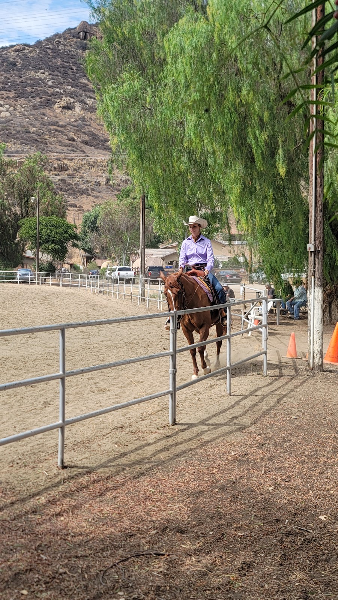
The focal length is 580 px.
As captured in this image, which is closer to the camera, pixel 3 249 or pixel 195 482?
pixel 195 482

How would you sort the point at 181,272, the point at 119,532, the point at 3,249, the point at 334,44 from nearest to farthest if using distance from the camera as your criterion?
the point at 334,44
the point at 119,532
the point at 181,272
the point at 3,249

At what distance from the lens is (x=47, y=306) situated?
79.0 ft

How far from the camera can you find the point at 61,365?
14.5 feet

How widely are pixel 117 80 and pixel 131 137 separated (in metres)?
3.90

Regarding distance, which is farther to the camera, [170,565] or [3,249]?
[3,249]

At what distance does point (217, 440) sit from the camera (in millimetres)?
5691

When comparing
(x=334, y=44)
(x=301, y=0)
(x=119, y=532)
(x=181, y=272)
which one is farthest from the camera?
(x=301, y=0)

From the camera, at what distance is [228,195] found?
16.9m

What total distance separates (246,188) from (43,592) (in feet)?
48.0

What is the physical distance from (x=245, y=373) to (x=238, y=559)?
666cm

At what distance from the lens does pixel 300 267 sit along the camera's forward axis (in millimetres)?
17750

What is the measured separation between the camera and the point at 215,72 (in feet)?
8.84

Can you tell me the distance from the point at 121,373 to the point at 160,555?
22.8ft

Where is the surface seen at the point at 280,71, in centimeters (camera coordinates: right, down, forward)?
(295, -605, 1527)

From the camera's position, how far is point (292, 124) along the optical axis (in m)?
15.5

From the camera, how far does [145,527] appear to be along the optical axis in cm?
356

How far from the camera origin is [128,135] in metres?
18.6

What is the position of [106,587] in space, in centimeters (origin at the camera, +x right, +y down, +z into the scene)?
(-30, 140, 281)

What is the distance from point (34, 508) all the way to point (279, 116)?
14.2 m

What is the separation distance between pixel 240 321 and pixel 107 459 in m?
15.7

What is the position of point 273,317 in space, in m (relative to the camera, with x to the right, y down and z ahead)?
(4.03, 0.67, 22.22)

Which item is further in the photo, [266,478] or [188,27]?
[188,27]
